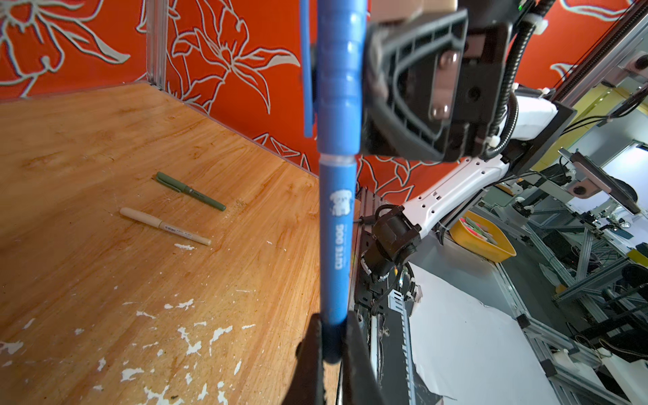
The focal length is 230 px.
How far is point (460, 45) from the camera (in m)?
0.101
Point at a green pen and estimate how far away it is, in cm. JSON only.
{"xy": [172, 183], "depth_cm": 43.1}
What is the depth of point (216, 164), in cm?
53.7
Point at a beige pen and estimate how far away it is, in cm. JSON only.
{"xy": [133, 214], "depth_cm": 35.4}
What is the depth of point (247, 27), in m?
0.609
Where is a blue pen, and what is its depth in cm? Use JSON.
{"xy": [340, 14], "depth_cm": 5.3}
